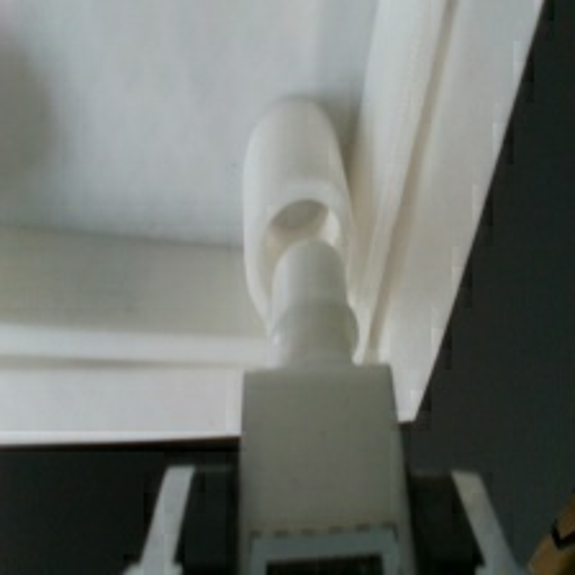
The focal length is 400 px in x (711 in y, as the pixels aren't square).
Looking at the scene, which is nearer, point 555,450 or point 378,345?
point 378,345

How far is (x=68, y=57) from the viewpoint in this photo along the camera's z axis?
0.114m

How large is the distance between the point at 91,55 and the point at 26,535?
0.511 ft

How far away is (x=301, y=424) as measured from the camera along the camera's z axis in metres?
0.073

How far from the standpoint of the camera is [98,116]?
122 mm

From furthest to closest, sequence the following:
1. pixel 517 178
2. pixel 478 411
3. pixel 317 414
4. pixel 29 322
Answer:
pixel 478 411, pixel 517 178, pixel 29 322, pixel 317 414

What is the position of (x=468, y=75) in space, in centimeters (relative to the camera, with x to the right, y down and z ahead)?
(4.3, -2.9, 10.0)

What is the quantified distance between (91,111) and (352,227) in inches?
3.13

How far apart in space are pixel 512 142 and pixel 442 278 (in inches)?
1.81

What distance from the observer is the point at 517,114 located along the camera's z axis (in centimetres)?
13.9

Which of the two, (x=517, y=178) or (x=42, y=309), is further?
(x=517, y=178)

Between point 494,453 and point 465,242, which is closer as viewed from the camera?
point 465,242

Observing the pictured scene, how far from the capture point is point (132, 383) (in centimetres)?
12.9

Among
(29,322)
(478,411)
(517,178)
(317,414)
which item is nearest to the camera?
(317,414)

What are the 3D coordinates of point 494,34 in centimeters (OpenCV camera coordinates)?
(4.8, -3.3, 9.7)

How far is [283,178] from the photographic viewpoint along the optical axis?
0.360 ft

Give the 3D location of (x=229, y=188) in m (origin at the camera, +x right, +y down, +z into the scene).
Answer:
(-0.021, -0.018, 0.136)

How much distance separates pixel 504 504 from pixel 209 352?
20.3 cm

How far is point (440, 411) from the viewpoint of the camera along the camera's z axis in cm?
20.0

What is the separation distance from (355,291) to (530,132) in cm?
7.2

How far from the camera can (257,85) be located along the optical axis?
12.3 cm

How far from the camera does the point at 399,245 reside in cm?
11.8
